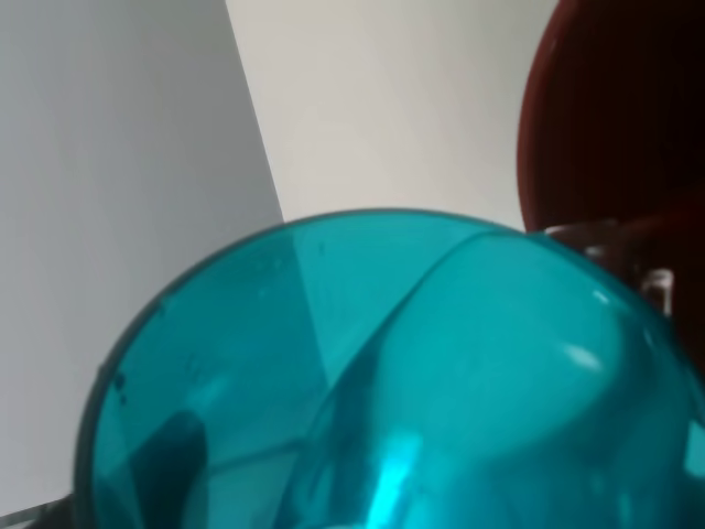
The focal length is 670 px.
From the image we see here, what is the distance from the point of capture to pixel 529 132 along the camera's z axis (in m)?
0.12

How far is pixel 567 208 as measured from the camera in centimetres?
13.4

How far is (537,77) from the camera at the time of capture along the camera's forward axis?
0.396 feet

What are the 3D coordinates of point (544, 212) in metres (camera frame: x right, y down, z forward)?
(0.038, -0.009, 0.132)

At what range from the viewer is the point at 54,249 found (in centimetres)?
38.0

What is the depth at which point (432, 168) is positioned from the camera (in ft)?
0.84

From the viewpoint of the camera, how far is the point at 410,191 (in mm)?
267

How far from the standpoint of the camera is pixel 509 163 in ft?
0.74

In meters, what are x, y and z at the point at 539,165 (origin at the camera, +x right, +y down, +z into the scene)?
(0.036, -0.018, 0.129)

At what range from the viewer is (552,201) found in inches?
5.21
